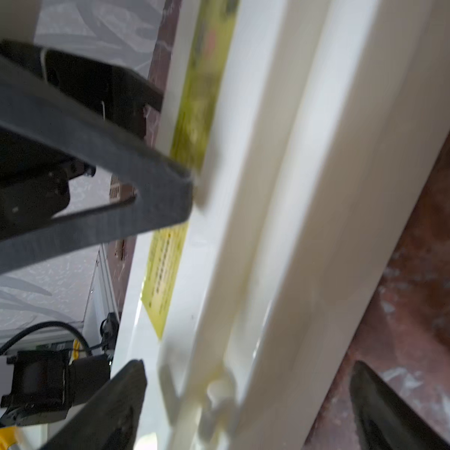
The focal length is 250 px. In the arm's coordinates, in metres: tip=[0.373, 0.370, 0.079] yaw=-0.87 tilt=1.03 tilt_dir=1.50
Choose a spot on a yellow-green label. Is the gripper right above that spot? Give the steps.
Yellow-green label: pixel (215, 21)
Going straight down, the gripper lands at: (245, 371)
Offset right in the picture ≈ 0.017 m, after correcting for the viewing angle (in raw pixels, the point is left of the landing spot)
Offset up in the picture ≈ 0.111 m
Picture right, in the arm's axes = (cos(yaw), sin(yaw)) = (cos(-0.87), sin(-0.87)) = (0.645, -0.764)
Picture up, in the arm's axes = (-sin(yaw), cos(yaw)) = (0.764, 0.645)
Move = offset right × picture right + offset up × picture up = 0.017 × (0.645, -0.764) + 0.111 × (0.764, 0.645) = (0.096, 0.059) m
New position = tip + move = (0.373, 0.370) + (0.096, 0.059) = (0.469, 0.429) m
Distance to move = √(0.096² + 0.059²) = 0.113 m
Lined up (within 0.02 m)? 0.113 ≥ 0.02, so no
